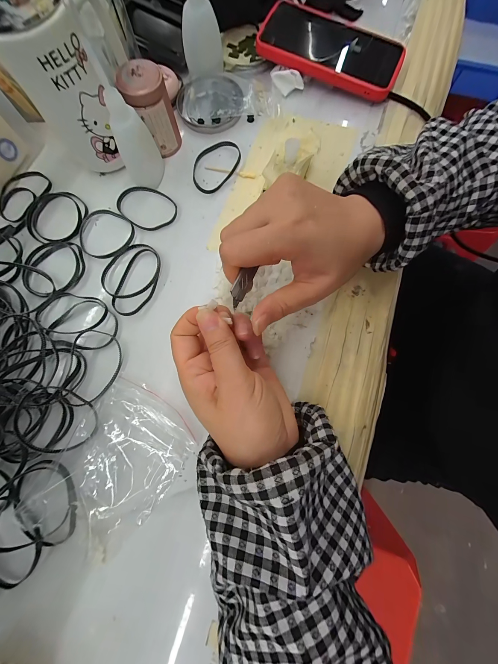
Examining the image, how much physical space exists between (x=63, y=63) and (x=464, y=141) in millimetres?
328

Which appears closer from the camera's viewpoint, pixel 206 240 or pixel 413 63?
pixel 206 240

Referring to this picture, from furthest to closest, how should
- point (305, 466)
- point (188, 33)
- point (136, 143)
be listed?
point (188, 33) → point (136, 143) → point (305, 466)

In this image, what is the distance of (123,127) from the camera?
22.3cm

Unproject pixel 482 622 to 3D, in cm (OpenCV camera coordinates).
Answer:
(70.9, 88.3, 73.6)

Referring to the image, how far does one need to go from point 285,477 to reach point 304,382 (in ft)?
0.342

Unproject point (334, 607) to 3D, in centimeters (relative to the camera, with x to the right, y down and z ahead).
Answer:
(4.9, 15.9, 14.0)

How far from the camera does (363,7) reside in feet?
1.063

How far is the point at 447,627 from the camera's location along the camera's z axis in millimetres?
743

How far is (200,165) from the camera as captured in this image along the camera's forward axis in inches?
11.08

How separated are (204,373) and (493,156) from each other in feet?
0.962

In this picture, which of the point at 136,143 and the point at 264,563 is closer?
the point at 264,563

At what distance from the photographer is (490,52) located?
2.533ft

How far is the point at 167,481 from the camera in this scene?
0.195m

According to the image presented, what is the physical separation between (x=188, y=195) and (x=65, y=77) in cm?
12.3

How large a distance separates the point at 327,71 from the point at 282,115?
6.7 centimetres

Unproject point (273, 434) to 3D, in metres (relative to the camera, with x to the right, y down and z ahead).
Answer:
(0.015, 0.062, 0.147)

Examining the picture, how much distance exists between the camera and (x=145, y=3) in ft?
0.960

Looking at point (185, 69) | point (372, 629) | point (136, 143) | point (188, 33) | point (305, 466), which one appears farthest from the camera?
point (185, 69)

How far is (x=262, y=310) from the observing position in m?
0.158

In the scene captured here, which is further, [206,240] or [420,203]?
[206,240]

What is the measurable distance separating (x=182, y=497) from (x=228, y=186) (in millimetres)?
316

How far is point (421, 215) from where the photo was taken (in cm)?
16.6
